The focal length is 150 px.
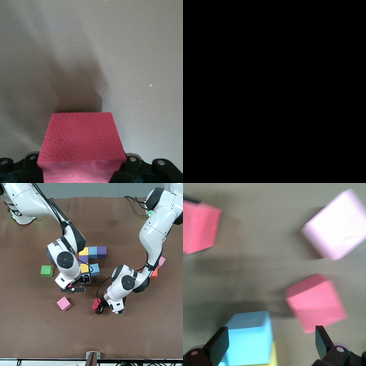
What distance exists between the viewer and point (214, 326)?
28.1 cm

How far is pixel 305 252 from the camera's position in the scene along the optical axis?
24.3 cm

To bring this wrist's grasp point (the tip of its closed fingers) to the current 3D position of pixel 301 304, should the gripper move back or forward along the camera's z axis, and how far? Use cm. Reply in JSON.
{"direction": "forward", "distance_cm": 3.6}

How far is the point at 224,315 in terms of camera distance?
0.28 meters

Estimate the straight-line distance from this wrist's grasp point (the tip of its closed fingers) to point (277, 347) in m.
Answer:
0.14

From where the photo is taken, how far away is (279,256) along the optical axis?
248 millimetres

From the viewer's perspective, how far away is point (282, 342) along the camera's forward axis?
0.28m

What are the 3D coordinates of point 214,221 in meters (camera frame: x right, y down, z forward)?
(-0.091, -0.081, 0.226)

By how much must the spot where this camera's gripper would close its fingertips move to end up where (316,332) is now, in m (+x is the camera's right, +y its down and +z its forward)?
(0.043, -0.005, -0.026)

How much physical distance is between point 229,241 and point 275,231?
7.9cm

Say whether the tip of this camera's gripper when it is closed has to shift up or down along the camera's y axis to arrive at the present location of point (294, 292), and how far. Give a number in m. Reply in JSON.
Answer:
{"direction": "up", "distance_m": 0.034}

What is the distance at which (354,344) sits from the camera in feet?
0.87

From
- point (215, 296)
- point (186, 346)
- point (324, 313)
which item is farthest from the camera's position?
point (186, 346)

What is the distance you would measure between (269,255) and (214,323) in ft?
0.54

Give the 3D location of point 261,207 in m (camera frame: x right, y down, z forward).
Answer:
(-0.020, -0.107, 0.238)

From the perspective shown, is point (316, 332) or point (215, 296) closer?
point (316, 332)

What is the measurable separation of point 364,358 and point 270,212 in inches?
8.74

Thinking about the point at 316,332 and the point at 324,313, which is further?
the point at 324,313

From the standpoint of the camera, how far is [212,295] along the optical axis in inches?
10.66

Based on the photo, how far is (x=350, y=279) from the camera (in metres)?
0.25

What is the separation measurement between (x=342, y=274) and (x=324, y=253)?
62mm

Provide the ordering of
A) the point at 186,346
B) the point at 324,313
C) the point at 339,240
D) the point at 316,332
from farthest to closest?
the point at 186,346 > the point at 324,313 > the point at 339,240 > the point at 316,332

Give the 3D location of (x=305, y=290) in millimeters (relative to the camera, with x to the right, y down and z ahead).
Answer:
(42, 22, 196)

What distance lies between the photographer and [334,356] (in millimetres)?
94

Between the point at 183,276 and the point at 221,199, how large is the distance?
149 millimetres

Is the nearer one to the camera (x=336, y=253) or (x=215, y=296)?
(x=336, y=253)

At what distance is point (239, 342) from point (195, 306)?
0.429ft
